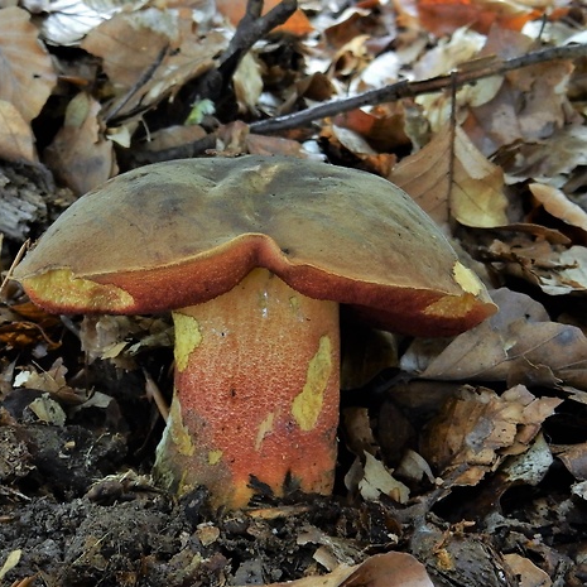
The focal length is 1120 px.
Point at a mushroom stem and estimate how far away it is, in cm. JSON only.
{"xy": [254, 393], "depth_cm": 31.9}
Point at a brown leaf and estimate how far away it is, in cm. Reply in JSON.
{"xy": [152, 53], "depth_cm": 47.2}
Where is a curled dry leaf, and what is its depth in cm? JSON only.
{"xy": [508, 349], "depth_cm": 35.3}
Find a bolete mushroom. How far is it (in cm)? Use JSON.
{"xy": [253, 301], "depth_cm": 31.4}
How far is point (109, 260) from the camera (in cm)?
28.5
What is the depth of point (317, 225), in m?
0.28
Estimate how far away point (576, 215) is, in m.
0.41
